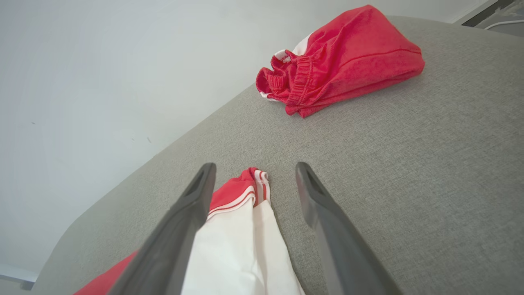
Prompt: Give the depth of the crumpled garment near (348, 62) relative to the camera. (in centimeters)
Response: 20.3

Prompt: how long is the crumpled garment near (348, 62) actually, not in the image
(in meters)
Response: 0.184

